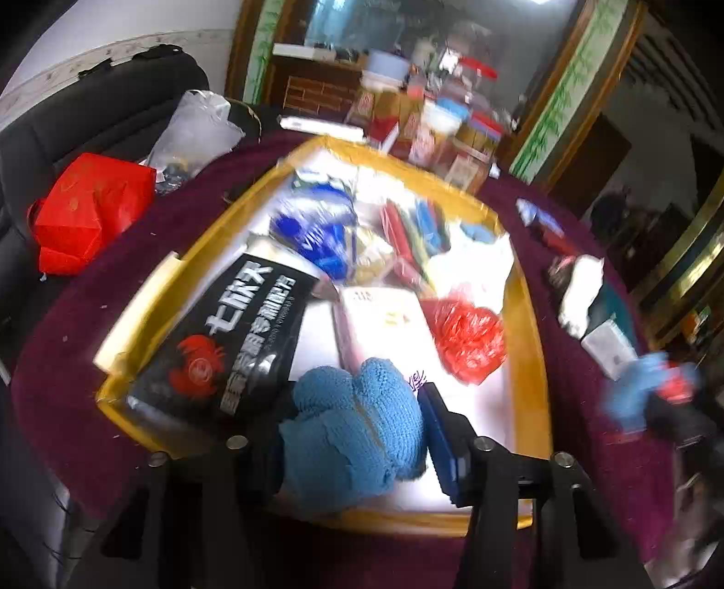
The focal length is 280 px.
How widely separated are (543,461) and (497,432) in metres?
0.115

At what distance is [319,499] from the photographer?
0.237 ft

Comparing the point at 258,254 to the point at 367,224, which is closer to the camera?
the point at 258,254

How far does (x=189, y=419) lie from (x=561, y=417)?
0.923 ft

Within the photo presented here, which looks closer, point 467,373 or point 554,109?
point 467,373

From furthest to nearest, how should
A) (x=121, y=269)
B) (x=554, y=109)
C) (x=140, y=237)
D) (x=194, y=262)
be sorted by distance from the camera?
1. (x=554, y=109)
2. (x=140, y=237)
3. (x=121, y=269)
4. (x=194, y=262)

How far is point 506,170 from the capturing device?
67.4 centimetres

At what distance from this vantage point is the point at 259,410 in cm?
10.2

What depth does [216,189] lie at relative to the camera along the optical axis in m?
0.233

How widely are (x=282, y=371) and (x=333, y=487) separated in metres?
0.053

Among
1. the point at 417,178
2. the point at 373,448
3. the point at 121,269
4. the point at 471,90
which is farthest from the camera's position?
the point at 471,90

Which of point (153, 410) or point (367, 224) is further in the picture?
point (367, 224)

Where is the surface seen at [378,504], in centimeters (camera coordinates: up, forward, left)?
(-10.4, 11.3, -0.8)

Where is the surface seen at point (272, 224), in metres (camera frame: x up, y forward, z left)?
(0.048, 0.180, 0.060)

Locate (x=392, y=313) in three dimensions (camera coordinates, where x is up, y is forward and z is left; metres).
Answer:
(-0.011, 0.165, -0.018)

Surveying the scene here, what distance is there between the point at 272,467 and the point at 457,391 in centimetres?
13.9

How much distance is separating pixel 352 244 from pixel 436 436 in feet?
0.393

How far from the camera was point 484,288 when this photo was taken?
21.1 cm

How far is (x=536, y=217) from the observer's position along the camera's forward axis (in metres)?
0.455

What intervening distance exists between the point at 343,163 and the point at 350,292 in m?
0.184

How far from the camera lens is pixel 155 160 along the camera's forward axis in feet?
2.030

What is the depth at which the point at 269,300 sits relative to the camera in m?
0.124

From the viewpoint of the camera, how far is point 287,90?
3.570 feet
